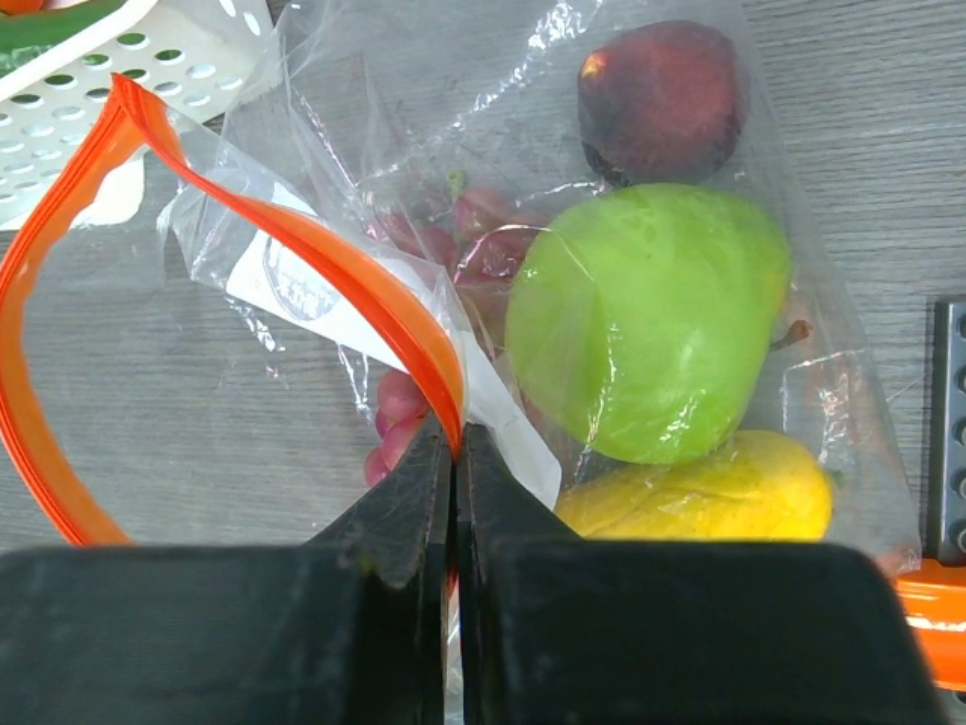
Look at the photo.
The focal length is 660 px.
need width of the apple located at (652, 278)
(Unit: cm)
6.6 centimetres
